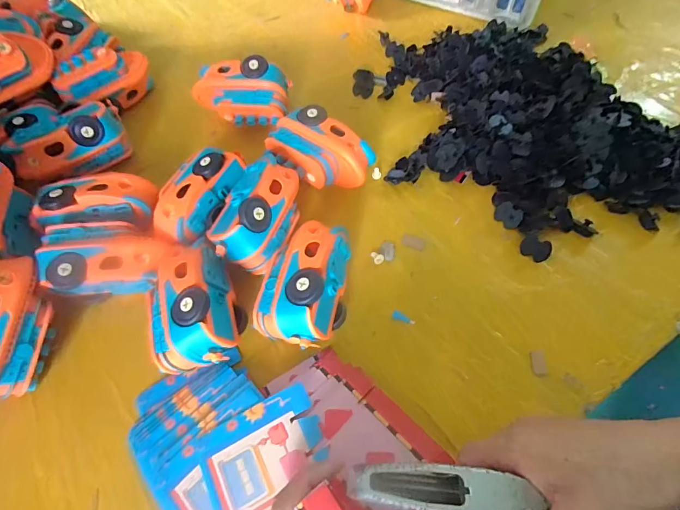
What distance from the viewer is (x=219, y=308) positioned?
38.9 cm

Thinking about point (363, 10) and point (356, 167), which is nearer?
point (356, 167)

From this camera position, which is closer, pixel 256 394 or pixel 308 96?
pixel 256 394

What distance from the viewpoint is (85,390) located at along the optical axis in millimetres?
406

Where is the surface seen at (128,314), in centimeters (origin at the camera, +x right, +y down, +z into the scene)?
(-24.2, 6.8, 44.5)

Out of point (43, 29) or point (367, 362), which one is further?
point (43, 29)

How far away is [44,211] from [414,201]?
43.6cm

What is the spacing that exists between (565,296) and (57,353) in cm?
56.2

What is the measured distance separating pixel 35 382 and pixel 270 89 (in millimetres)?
454

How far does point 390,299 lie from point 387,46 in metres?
0.47

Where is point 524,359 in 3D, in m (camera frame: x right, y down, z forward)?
(0.191, 0.108, 0.402)

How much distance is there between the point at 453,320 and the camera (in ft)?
1.39

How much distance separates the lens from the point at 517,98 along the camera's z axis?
56.0 cm

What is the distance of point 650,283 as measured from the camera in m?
0.44

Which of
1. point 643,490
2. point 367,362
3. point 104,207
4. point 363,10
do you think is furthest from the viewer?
point 363,10

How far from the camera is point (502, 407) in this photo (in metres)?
0.37

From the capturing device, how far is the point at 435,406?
375mm

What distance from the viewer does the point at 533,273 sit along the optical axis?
0.45 m

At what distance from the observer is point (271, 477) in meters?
0.33

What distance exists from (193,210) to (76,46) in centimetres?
40.4

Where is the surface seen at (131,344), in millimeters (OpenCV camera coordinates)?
(-232, 100, 431)

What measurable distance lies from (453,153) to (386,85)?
0.18m

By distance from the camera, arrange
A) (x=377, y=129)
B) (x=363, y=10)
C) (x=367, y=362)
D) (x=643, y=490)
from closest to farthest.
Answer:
(x=643, y=490), (x=367, y=362), (x=377, y=129), (x=363, y=10)
